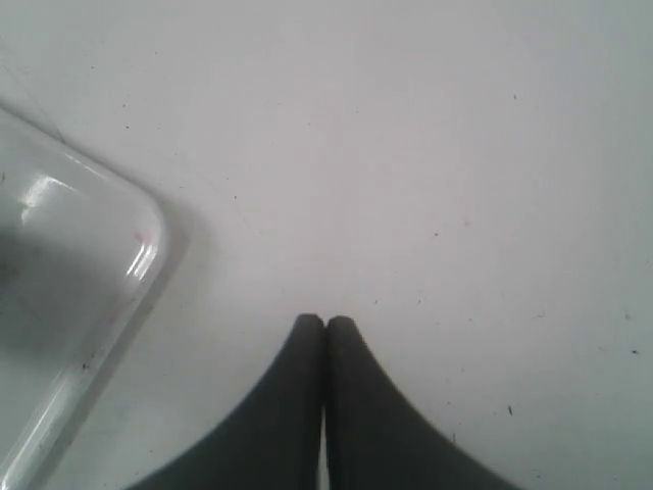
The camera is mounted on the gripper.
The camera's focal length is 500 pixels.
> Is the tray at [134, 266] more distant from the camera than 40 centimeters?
Nope
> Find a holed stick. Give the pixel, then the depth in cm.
I don't see any holed stick in this image.
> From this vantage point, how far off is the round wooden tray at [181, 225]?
This photo doesn't show any round wooden tray.
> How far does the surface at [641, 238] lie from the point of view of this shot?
Estimated at 28.8 centimeters.
